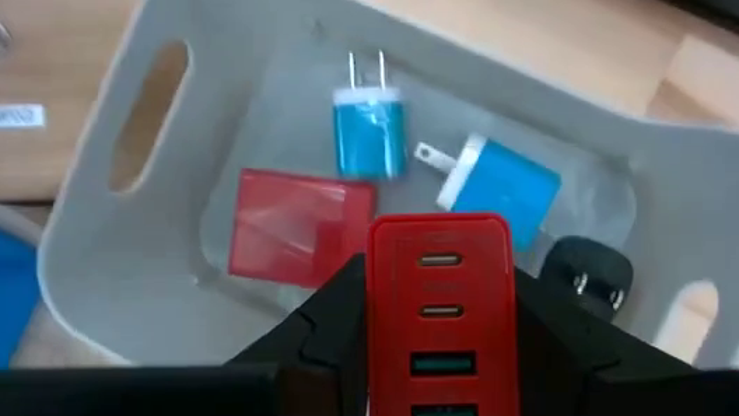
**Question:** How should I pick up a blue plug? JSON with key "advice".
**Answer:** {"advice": "Grip it by the blue body and avoid pressing on the metal prongs."}

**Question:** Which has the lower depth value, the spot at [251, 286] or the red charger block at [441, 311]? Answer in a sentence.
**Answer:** Of the spot at [251, 286] and the red charger block at [441, 311], the lower depth value goes to the red charger block at [441, 311].

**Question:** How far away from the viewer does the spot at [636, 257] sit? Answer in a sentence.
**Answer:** Measured from the camera, the spot at [636, 257] is 6.7 in away.

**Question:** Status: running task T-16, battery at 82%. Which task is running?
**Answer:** T-16

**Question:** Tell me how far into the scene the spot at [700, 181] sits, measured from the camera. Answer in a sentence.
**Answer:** The z-distance from the camera to the spot at [700, 181] is 5.3 in.

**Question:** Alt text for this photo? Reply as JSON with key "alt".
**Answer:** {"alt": "A gripper holds a red block with ports above a grey bin containing plug adapters and a red box."}

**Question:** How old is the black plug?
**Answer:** Can't tell from a photo

